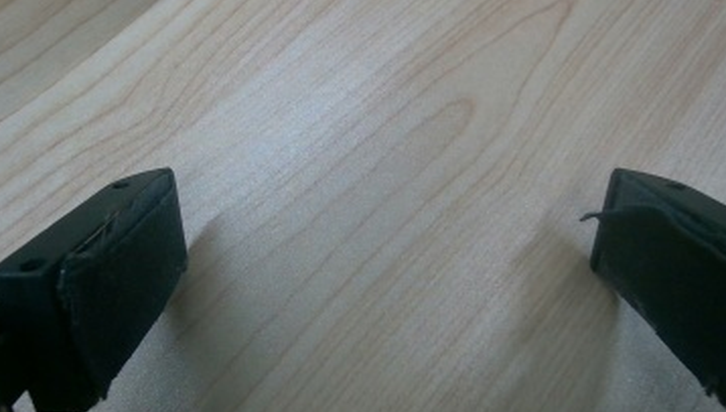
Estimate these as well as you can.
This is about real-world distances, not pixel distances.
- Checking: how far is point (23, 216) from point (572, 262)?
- 12.6 cm
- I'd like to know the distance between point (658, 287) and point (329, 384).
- 6.2 cm
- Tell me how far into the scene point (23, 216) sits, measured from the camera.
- 10.0 cm
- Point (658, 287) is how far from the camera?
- 7.6 cm
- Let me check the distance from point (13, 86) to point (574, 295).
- 14.8 cm
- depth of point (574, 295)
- 9.6 cm
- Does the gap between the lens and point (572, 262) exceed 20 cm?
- no
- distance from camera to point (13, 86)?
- 11.3 cm
